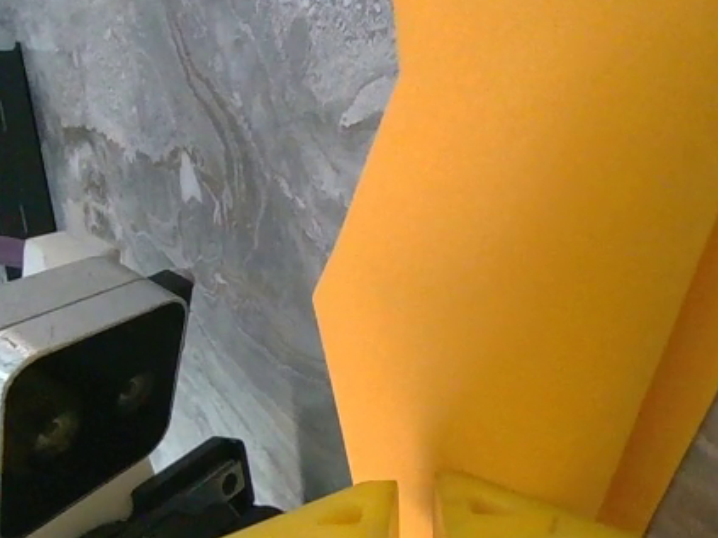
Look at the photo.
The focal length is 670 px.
What's the depth to pixel (547, 377)? 93 mm.
How far away does pixel (189, 153) sit from the point where this was shot? 227 mm.
Say the depth of pixel (696, 426). 78 mm.
Guess how far pixel (639, 494) is from the lens. 87 mm.
Tell me which of pixel (213, 9) and pixel (664, 209) is more distant from the lens. Pixel (213, 9).
How far away does pixel (700, 516) sit from the point where this was shot? 80 mm.
Please compute the straight-line distance between pixel (664, 209) and pixel (189, 153). 181 mm.
